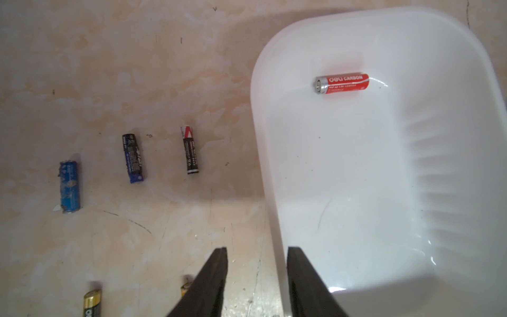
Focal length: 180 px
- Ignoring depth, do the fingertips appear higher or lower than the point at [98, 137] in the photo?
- lower
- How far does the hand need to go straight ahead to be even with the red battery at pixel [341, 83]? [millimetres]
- 116 mm
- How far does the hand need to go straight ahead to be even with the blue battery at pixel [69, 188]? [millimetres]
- 65 mm
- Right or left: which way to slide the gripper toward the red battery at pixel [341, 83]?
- right
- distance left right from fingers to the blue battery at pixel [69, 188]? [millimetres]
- left by 163 mm
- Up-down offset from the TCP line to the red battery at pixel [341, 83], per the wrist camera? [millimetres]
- up by 70 mm
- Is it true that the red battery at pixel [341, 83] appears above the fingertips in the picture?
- yes
